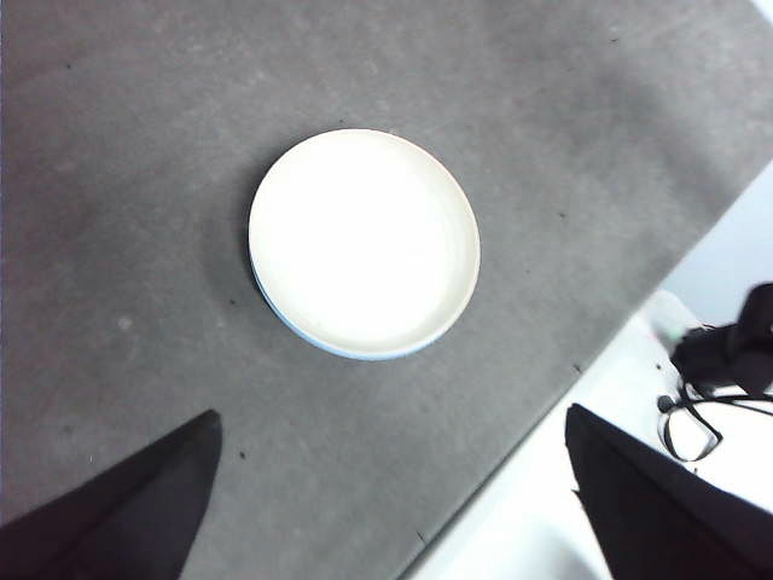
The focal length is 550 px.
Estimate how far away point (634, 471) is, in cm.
9.1
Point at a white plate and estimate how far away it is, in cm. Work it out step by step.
Pixel: (366, 244)
Endpoints: (249, 244), (478, 244)
Apparent size = 478 − 249 = 229 px
Physical size ≈ 20.6 cm
Depth = focal length × physical size ÷ apparent size = 550 × 20.6 ÷ 229 = 49.5 cm
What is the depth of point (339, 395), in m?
0.459
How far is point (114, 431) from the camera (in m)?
0.400
